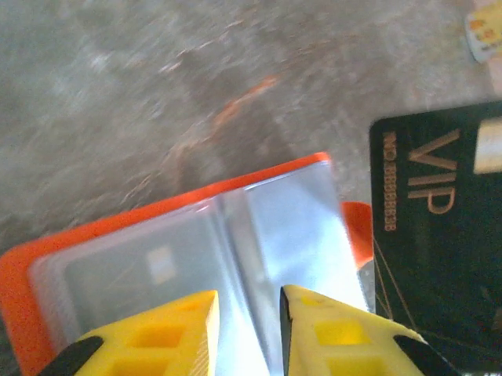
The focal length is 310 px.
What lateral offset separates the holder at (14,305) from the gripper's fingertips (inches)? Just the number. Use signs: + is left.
+2.5

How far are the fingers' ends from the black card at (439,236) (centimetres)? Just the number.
5.5

